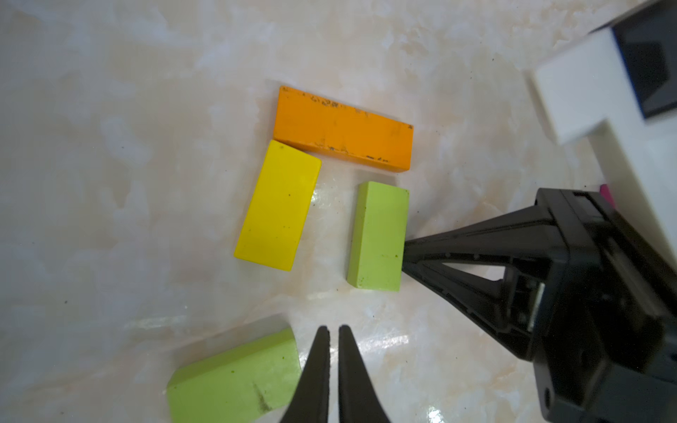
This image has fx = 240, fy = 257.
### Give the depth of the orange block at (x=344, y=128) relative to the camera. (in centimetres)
About 13.8 cm.

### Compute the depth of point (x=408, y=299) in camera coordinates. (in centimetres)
Close to 16.3 cm.

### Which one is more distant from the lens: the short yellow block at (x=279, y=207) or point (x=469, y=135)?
The more distant is point (x=469, y=135).

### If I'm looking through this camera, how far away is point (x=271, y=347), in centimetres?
That's 12.1 cm.

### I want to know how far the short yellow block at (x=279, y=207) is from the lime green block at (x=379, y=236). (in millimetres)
Estimated: 61 mm.

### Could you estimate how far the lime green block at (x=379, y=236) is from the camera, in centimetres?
The camera is 14.2 cm from the lime green block at (x=379, y=236).

